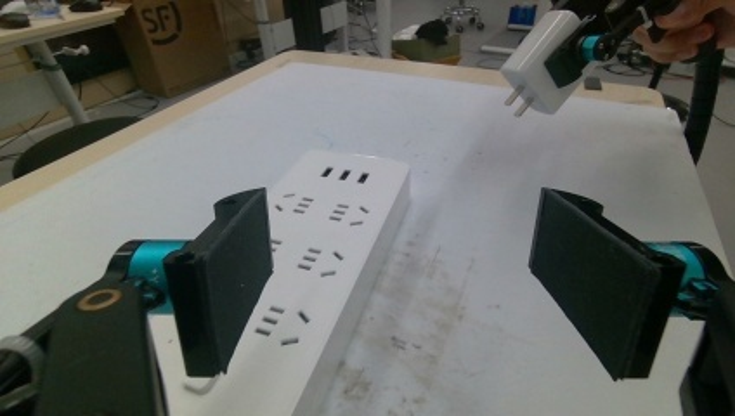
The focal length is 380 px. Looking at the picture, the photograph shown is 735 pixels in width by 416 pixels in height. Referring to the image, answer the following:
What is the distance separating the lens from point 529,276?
0.750 ft

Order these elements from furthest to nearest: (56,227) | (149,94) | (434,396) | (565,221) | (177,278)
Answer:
(149,94)
(56,227)
(434,396)
(565,221)
(177,278)

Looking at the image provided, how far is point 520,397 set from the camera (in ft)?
0.565

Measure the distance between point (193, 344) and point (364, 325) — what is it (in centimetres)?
14.3

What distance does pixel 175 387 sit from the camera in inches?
6.01

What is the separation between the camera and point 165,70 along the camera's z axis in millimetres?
2272

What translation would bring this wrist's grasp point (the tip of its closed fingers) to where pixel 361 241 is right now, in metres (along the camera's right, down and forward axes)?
(-0.014, 0.018, 0.106)

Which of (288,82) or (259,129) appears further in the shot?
(288,82)

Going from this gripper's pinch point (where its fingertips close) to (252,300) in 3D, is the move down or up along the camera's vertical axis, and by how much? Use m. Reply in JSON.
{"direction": "down", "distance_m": 0.021}

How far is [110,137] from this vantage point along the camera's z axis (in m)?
0.447

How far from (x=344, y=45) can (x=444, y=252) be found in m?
2.685

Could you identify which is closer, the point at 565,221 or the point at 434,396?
the point at 565,221

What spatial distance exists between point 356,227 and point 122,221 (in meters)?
0.195

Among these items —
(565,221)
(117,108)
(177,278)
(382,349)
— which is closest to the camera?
(177,278)

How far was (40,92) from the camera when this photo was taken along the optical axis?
1.465 meters

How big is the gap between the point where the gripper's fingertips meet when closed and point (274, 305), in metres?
0.102

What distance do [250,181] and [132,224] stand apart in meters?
0.095

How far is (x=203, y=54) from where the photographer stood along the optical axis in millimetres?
2461

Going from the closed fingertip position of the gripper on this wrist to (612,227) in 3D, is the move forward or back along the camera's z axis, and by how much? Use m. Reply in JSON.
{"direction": "back", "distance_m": 0.032}

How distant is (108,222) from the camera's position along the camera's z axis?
0.949ft

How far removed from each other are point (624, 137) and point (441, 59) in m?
2.002

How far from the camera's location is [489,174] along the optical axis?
0.318 m

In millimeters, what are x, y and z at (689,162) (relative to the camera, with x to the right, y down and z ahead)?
(278, -40, 323)

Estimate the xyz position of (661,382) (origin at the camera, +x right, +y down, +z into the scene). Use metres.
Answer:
(0.138, 0.082, 0.175)

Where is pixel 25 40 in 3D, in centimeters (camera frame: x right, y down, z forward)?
(-97.4, -47.6, 106.5)

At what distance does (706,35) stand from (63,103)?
1949 mm

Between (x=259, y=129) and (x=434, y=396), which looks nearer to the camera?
(x=434, y=396)
